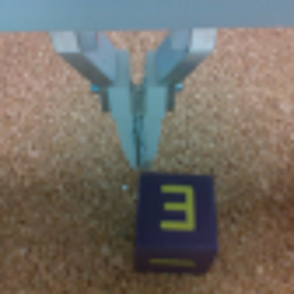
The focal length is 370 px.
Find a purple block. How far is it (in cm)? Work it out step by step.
Pixel: (176, 225)
Edges: (138, 222), (215, 222)
Span in the image = 215 - 138 = 77 px
True span ≈ 3.2 cm
Depth = focal length · true span / span in the image = 370 · 3.2 / 77 = 15.4 cm
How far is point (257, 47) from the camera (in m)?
0.27
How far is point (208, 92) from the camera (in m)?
0.24
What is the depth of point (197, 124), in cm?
22.8
